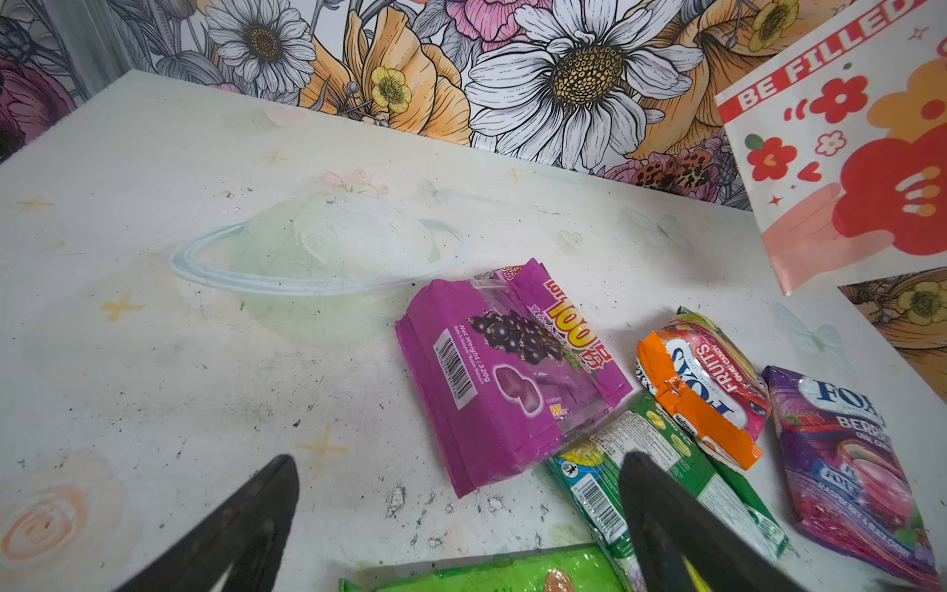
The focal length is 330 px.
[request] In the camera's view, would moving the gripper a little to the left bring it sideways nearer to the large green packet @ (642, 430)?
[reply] no
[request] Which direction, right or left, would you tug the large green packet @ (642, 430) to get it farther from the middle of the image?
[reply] right
